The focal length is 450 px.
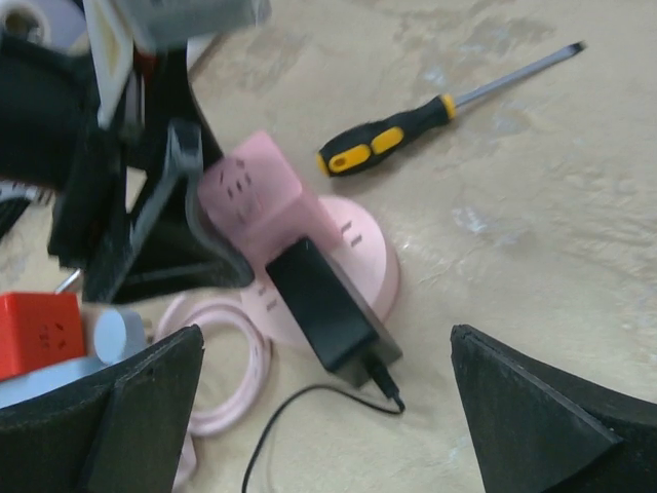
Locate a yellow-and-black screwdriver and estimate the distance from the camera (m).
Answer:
(392, 134), 0.309 m

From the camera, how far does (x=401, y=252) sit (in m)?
0.294

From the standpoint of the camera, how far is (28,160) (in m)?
0.164

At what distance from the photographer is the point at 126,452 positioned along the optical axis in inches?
3.53

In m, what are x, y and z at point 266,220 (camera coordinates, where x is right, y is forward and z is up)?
(-0.032, 0.231, 0.013)

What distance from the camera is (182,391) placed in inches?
4.84

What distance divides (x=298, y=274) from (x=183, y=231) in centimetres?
6.6

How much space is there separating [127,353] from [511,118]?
0.315m

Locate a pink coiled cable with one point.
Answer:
(223, 370)

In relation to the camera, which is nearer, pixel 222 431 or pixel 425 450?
pixel 425 450

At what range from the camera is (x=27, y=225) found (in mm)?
471

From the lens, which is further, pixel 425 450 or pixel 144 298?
pixel 425 450

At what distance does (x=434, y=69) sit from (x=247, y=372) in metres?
0.267

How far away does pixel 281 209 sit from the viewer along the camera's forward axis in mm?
229

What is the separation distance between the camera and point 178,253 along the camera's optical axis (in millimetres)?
205

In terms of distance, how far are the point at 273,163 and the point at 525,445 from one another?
0.615 feet

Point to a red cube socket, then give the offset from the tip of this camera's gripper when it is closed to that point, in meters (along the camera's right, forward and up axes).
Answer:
(12, 339), offset (-0.228, 0.172, -0.039)

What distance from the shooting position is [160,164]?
15.9 cm

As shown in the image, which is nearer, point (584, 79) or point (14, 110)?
point (14, 110)

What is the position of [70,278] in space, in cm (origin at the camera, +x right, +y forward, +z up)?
(-23.6, 40.6, -2.9)

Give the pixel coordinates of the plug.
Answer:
(325, 303)
